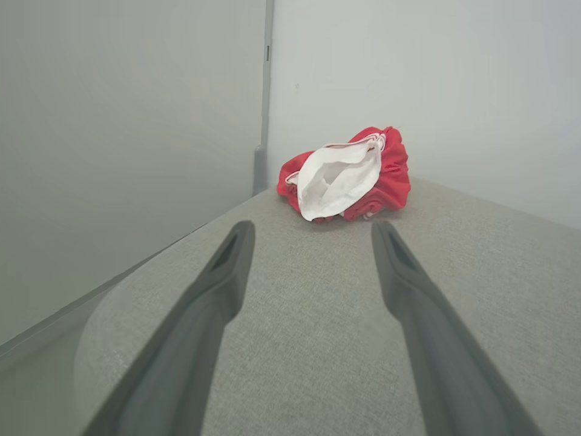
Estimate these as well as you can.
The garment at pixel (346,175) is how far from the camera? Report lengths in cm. 35.2 cm.
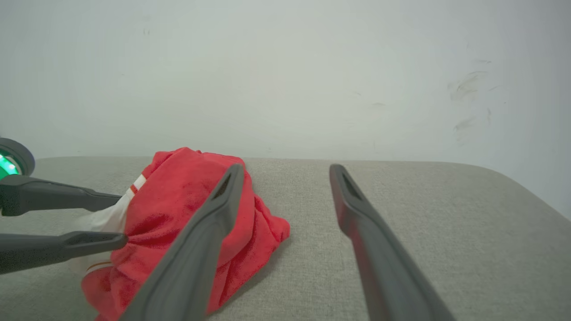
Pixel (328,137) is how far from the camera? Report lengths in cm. 56.7 cm.
